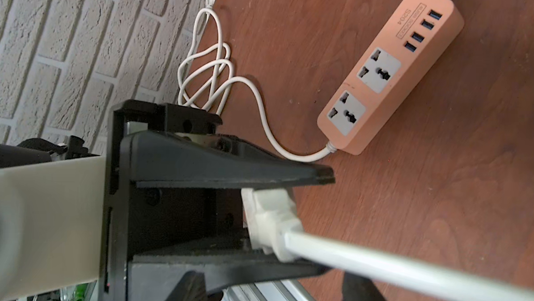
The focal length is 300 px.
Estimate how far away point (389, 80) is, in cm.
27.9
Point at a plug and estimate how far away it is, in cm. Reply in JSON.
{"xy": [425, 23], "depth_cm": 27.0}
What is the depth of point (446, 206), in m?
0.253
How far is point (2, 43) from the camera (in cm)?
48.6
